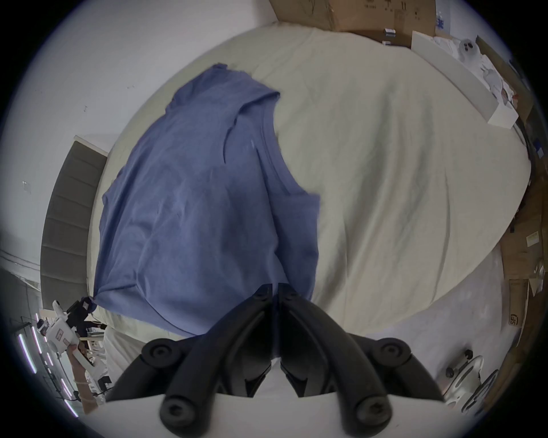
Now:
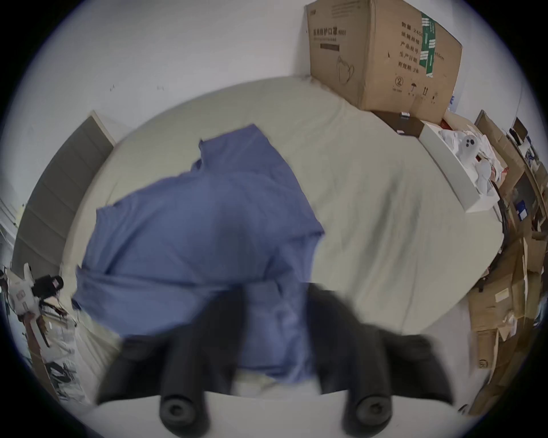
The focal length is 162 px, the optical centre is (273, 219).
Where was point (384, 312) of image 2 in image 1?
[412, 251]
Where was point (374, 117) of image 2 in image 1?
[352, 35]
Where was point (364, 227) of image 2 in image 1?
[359, 133]
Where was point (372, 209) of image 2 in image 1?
[367, 111]
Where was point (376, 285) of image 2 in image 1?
[394, 208]
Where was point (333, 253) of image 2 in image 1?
[320, 172]
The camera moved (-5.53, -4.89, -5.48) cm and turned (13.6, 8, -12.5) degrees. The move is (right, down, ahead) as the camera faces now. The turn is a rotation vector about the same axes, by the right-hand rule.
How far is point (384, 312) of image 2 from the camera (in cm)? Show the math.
Match in image 1: (412, 251)
Lens distortion: too large to triangulate
Depth by eye ≈ 16.2 cm
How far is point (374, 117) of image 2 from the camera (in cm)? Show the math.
Match in image 1: (352, 35)
Lens distortion: too large to triangulate
Depth by eye ≈ 40.2 cm
